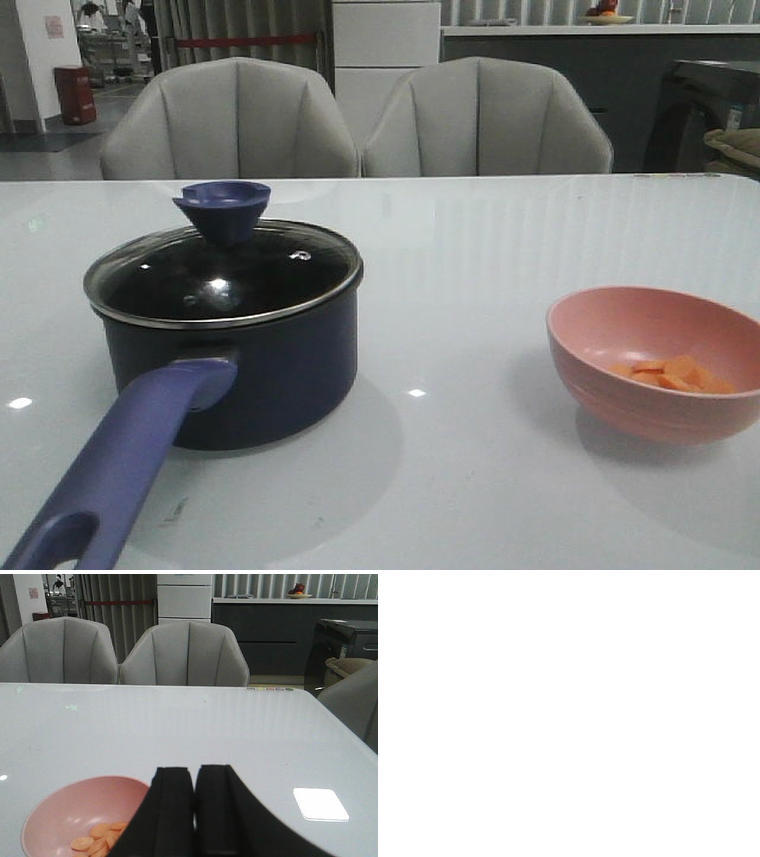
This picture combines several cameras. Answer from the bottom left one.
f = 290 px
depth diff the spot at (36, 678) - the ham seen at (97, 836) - 82.6 cm
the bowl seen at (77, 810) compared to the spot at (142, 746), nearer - the bowl seen at (77, 810)
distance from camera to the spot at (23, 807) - 39.3 cm
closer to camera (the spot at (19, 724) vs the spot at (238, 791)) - the spot at (238, 791)
